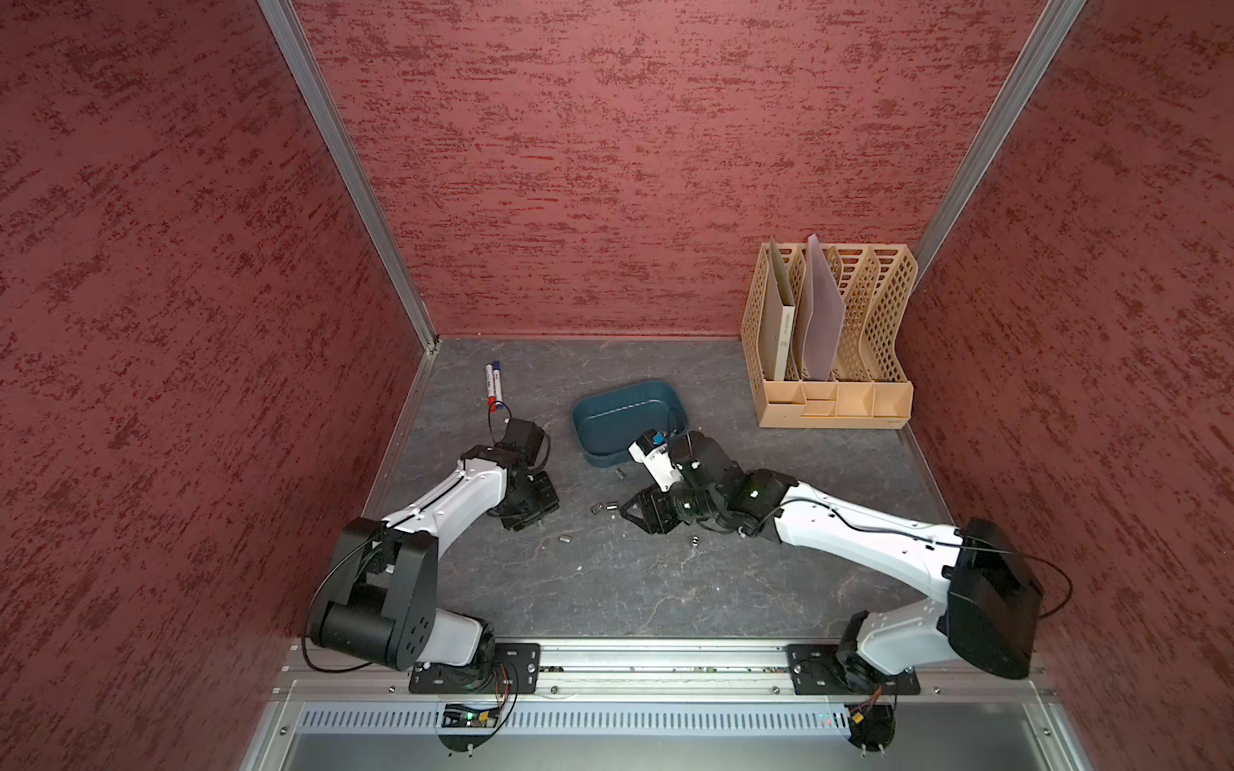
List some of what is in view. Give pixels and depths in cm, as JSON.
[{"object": "grey translucent folder", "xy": [821, 327], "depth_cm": 105.0}, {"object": "beige plastic file organizer", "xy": [873, 389], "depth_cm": 102.1}, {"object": "beige folder in organizer", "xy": [779, 306], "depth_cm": 88.0}]
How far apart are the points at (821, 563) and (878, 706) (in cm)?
22.5
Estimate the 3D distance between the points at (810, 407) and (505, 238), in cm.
76.6
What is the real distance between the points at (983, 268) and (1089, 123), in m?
0.264
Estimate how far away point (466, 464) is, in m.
0.621
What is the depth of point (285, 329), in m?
0.750
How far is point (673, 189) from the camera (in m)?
0.939
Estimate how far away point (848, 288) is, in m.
1.130
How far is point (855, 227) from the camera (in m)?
1.017
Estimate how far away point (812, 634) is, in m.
0.797
